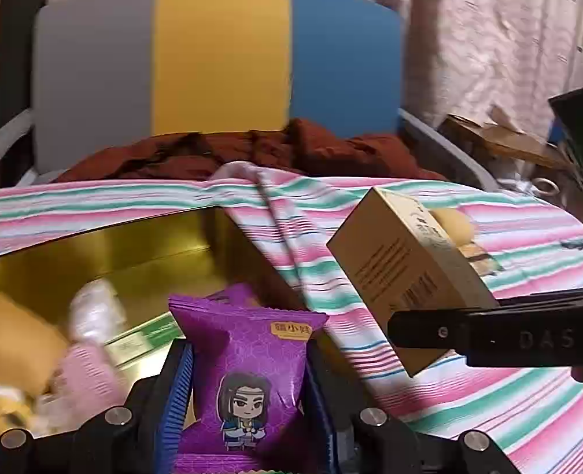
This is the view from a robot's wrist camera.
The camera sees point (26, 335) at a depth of seven inches.
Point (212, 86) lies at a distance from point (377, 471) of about thirty-eight inches.
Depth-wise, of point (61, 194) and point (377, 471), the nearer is point (377, 471).
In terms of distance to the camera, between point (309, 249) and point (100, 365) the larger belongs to point (309, 249).
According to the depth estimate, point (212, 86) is thirty-five inches from the camera.
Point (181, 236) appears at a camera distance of thirteen inches.
